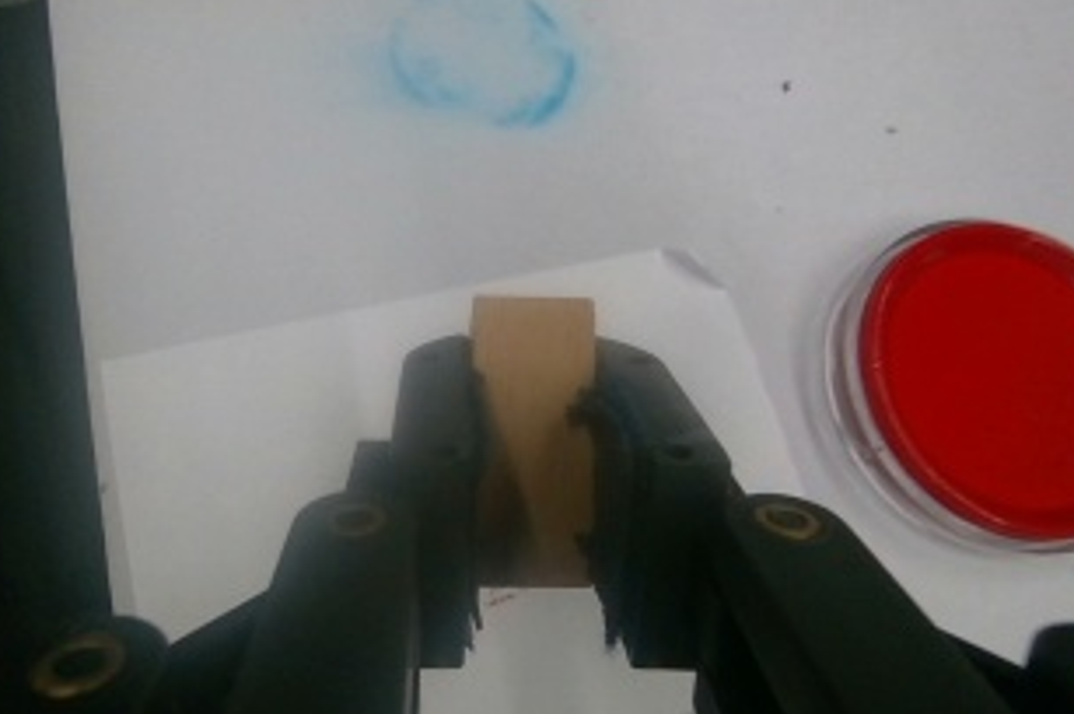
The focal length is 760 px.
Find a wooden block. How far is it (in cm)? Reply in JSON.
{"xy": [530, 330], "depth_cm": 9.6}
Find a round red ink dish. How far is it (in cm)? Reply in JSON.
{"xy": [998, 376], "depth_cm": 17.4}
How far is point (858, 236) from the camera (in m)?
0.195
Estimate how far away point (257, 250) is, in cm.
17.7
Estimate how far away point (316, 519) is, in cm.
7.3
